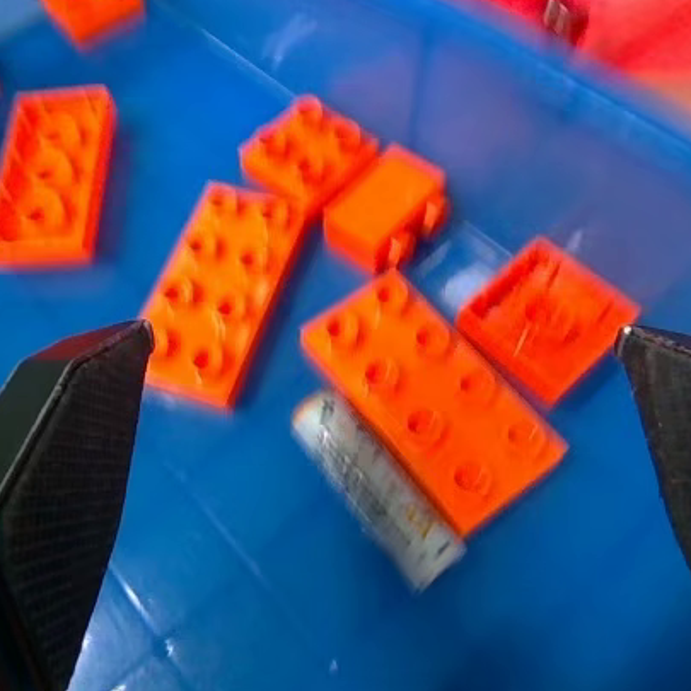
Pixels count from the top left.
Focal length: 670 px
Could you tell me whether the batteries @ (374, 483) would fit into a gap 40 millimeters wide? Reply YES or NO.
YES

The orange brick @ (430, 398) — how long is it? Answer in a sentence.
The estimated length of the orange brick @ (430, 398) is 61 millimeters.

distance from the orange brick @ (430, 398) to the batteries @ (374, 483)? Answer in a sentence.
The actual distance between the orange brick @ (430, 398) and the batteries @ (374, 483) is close to 23 millimeters.

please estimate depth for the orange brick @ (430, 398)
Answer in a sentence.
The orange brick @ (430, 398) is at a depth of 156 millimeters.

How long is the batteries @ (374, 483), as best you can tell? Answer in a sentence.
From one end to the other, the batteries @ (374, 483) is roughly 49 millimeters.

